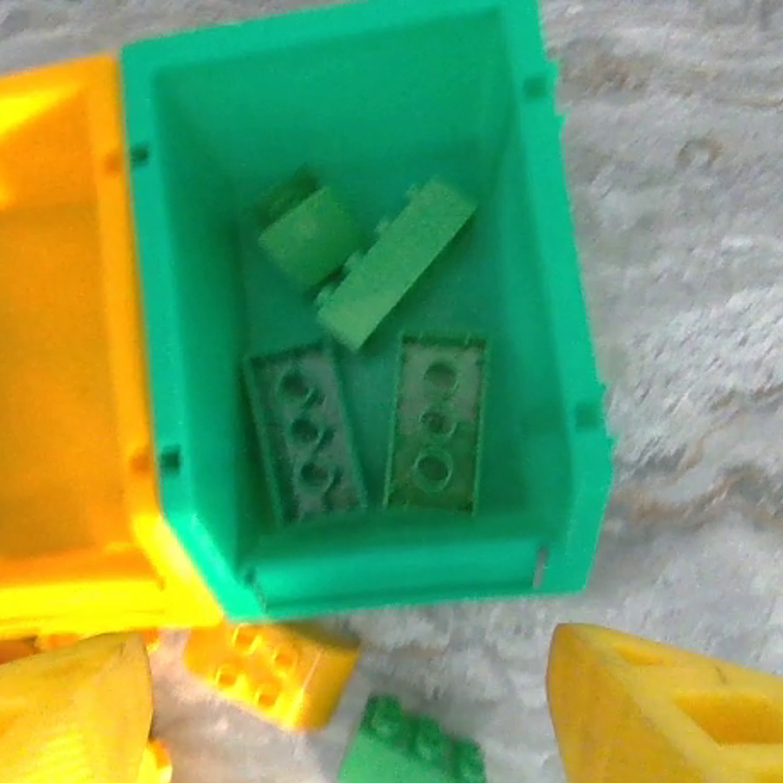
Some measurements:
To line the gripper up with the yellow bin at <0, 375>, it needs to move 14.4 cm left.
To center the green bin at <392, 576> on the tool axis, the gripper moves 1.5 cm right and 6.8 cm down.
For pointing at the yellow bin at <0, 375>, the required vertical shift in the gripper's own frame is down.
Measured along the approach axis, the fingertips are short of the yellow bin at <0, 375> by 18.8 cm.
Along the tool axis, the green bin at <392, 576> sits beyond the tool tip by 10.1 cm.
